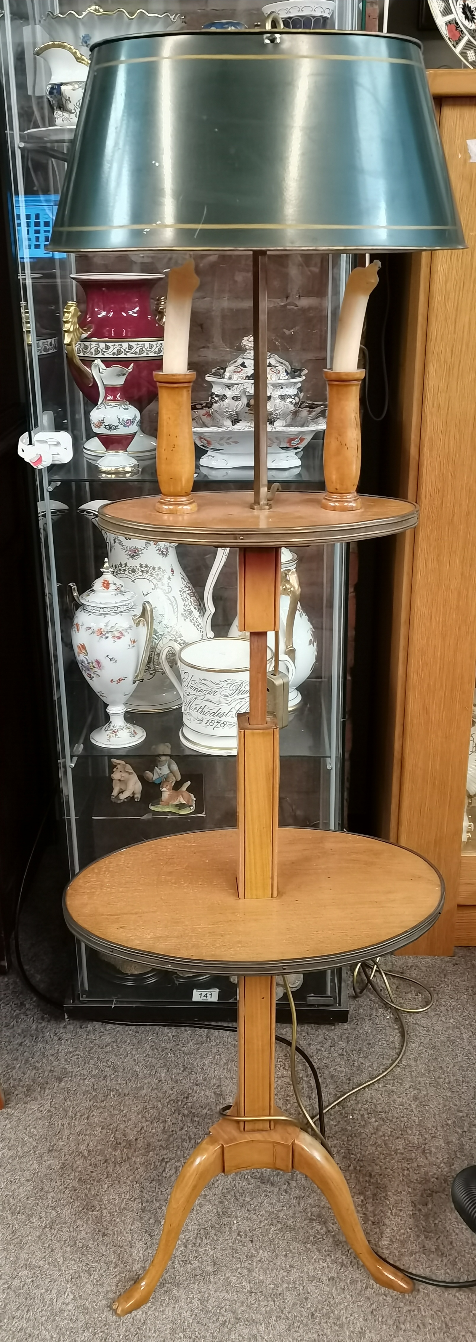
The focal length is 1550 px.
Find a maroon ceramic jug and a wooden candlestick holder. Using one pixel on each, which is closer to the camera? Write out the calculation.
Maroon ceramic jug: at (115, 332), depth ≈ 221.5 cm
Wooden candlestick holder: at (342, 440), depth ≈ 172.0 cm
Depths: 172.0 < 221.5
Closer to the camera: wooden candlestick holder
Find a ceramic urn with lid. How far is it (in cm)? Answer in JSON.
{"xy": [111, 651], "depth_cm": 231.0}
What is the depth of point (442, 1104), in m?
2.32
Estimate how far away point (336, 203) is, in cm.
147.0
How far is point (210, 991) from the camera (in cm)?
250.3
